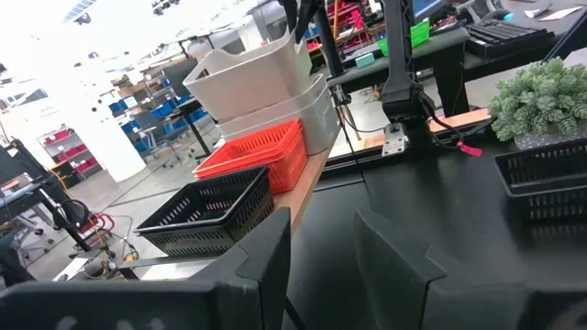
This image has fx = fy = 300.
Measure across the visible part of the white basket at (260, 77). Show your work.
Physical size ≈ 20.0 cm
Opposite edges: (192, 94), (308, 56)
Size in pixels = √((308 - 192)² + (94 - 56)²) = 122 px
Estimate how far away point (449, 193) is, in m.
0.50
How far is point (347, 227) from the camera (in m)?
0.54
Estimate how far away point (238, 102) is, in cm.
48.3
